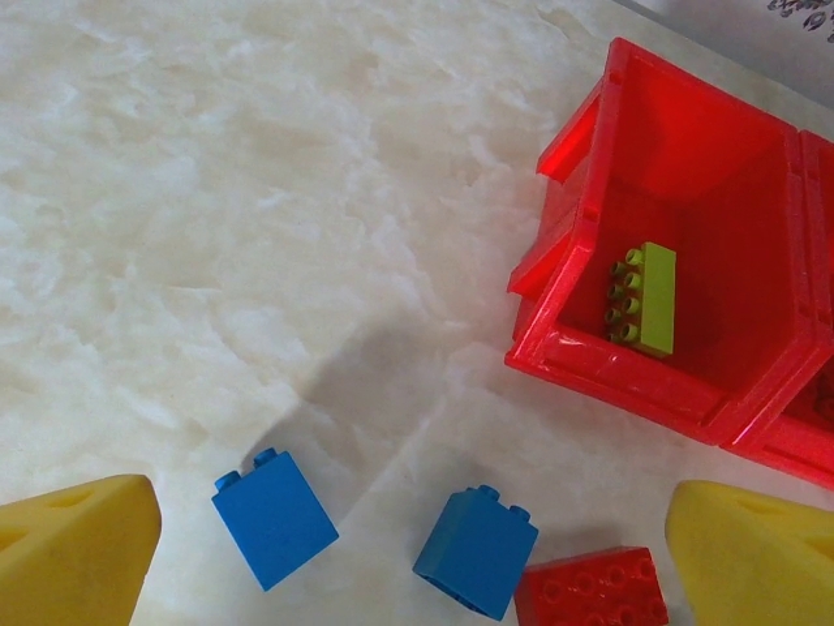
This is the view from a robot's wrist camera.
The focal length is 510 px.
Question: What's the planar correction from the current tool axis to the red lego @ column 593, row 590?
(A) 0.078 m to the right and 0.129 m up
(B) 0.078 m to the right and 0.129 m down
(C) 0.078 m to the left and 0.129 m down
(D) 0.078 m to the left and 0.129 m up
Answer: B

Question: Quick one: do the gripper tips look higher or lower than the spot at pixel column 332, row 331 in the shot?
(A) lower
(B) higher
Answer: A

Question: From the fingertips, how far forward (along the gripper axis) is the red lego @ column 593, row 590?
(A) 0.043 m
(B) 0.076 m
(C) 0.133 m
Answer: B

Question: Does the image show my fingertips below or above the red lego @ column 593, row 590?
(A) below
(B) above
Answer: B

